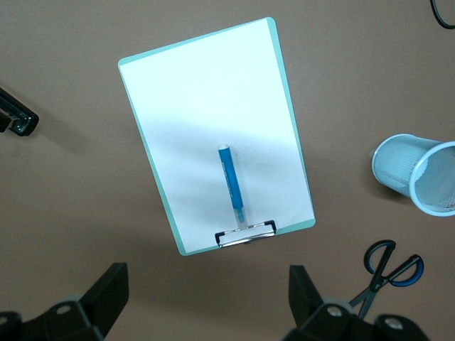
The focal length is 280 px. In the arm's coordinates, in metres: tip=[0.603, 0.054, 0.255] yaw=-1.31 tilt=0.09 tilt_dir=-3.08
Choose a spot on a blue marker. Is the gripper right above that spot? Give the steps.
Blue marker: at (223, 148)
Going straight down, the gripper lands at: (223, 177)
Offset right in the picture ≈ 0.002 m
Offset up in the picture ≈ 0.045 m
Picture right, in the arm's axes = (cos(yaw), sin(yaw)) = (cos(-1.31), sin(-1.31)) = (0.258, -0.966)
Picture up, in the arm's axes = (-sin(yaw), cos(yaw)) = (0.966, 0.258)
Move = offset right × picture right + offset up × picture up = 0.002 × (0.258, -0.966) + 0.045 × (0.966, 0.258) = (0.044, 0.010) m
Target = tip + move = (0.603, 0.054) + (0.044, 0.010) = (0.647, 0.064) m
Length of the move = √(0.044² + 0.010²) = 0.045 m
Lined up (within 0.02 m)? 0.045 ≥ 0.02, so no
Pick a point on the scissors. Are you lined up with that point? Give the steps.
Scissors: at (379, 280)
Going straight down, the gripper lands at: (223, 177)
Offset right in the picture ≈ 0.251 m
Offset up in the picture ≈ -0.175 m
Picture right, in the arm's axes = (cos(yaw), sin(yaw)) = (cos(-1.31), sin(-1.31)) = (0.258, -0.966)
Picture up, in the arm's axes = (-sin(yaw), cos(yaw)) = (0.966, 0.258)
Move = offset right × picture right + offset up × picture up = 0.251 × (0.258, -0.966) + (-0.175) × (0.966, 0.258) = (-0.104, -0.288) m
Target = tip + move = (0.603, 0.054) + (-0.104, -0.288) = (0.499, -0.234) m
Length of the move = √((-0.104)² + (-0.288)²) = 0.306 m
Lined up (within 0.02 m)? 0.306 ≥ 0.02, so no
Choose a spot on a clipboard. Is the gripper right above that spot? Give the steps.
Clipboard: at (209, 90)
Going straight down, the gripper lands at: (223, 177)
Offset right in the picture ≈ -0.017 m
Offset up in the picture ≈ 0.127 m
Picture right, in the arm's axes = (cos(yaw), sin(yaw)) = (cos(-1.31), sin(-1.31)) = (0.258, -0.966)
Picture up, in the arm's axes = (-sin(yaw), cos(yaw)) = (0.966, 0.258)
Move = offset right × picture right + offset up × picture up = -0.017 × (0.258, -0.966) + 0.127 × (0.966, 0.258) = (0.118, 0.049) m
Target = tip + move = (0.603, 0.054) + (0.118, 0.049) = (0.721, 0.103) m
Length of the move = √(0.118² + 0.049²) = 0.128 m
Lined up (within 0.02 m)? 0.128 ≥ 0.02, so no
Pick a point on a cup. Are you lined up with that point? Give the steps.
Cup: at (413, 165)
Going straight down, the gripper lands at: (223, 177)
Offset right in the picture ≈ 0.221 m
Offset up in the picture ≈ 0.033 m
Picture right, in the arm's axes = (cos(yaw), sin(yaw)) = (cos(-1.31), sin(-1.31)) = (0.258, -0.966)
Picture up, in the arm's axes = (-sin(yaw), cos(yaw)) = (0.966, 0.258)
Move = offset right × picture right + offset up × picture up = 0.221 × (0.258, -0.966) + 0.033 × (0.966, 0.258) = (0.089, -0.205) m
Target = tip + move = (0.603, 0.054) + (0.089, -0.205) = (0.692, -0.151) m
Length of the move = √(0.089² + (-0.205)²) = 0.223 m
Lined up (within 0.02 m)? 0.223 ≥ 0.02, so no
